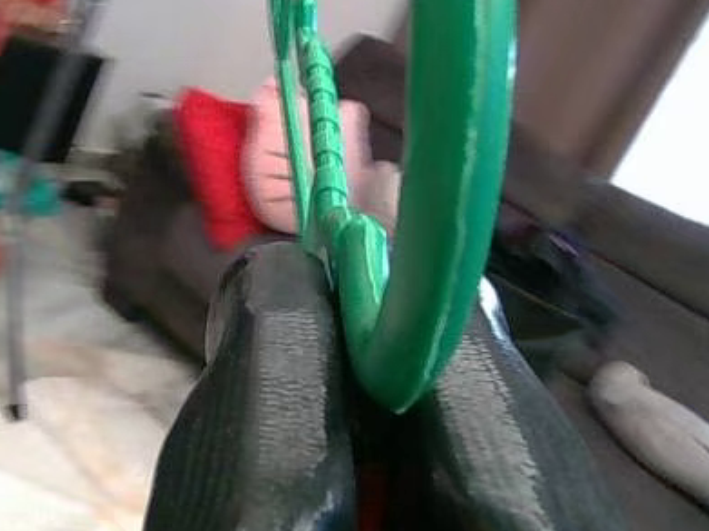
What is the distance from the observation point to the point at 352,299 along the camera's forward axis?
2.74 inches

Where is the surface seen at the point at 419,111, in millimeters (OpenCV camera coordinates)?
(5, -12, 56)

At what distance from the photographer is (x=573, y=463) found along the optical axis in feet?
0.198

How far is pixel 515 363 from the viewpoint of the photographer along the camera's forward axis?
6.7 centimetres

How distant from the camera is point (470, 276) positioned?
5.5 centimetres

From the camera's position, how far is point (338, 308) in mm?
72

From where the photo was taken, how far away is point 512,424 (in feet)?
0.199

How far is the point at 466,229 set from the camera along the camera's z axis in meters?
0.054

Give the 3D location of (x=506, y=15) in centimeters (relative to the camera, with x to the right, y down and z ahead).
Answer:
(1.1, -1.9, 5.6)

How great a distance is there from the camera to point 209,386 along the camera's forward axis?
0.063 metres

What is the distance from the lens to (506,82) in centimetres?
5.6
